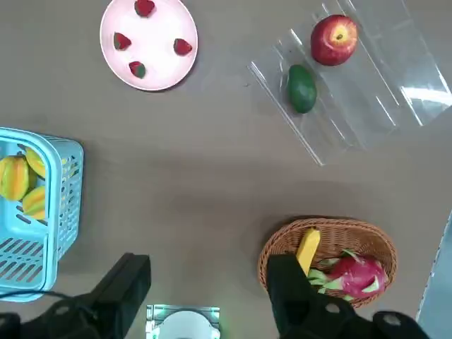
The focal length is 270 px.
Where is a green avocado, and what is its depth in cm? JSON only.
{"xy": [301, 87], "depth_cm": 53.7}
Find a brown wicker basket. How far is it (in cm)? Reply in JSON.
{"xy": [332, 236], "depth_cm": 69.7}
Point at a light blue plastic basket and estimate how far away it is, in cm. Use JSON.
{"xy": [71, 183], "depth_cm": 57.6}
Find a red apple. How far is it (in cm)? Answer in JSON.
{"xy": [333, 39], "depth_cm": 44.7}
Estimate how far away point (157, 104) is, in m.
0.611
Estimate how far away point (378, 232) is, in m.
0.647
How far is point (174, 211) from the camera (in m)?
0.673
